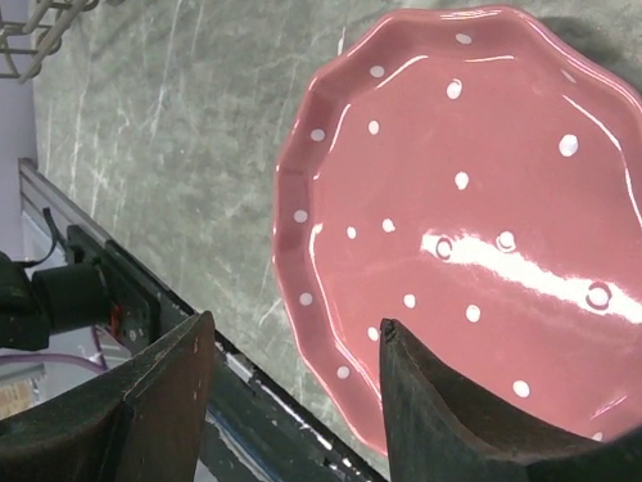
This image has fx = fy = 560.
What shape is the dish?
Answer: Rounded, with a scalloped edge
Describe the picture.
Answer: A glossy pink plate with white dots sits on a mottled grey surface, with two dark gripper fingers in front and part of a wire rack in the top left corner.
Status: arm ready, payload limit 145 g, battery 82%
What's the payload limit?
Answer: 145 g
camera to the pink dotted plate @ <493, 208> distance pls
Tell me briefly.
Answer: The pink dotted plate @ <493, 208> lies at roughly 21.3 cm from the camera.
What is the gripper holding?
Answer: The gripper isn't holding anything; its fingers are open.
